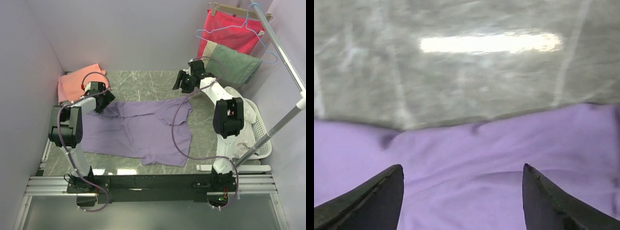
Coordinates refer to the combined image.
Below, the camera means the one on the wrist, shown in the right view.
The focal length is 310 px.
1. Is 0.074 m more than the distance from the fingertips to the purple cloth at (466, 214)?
No
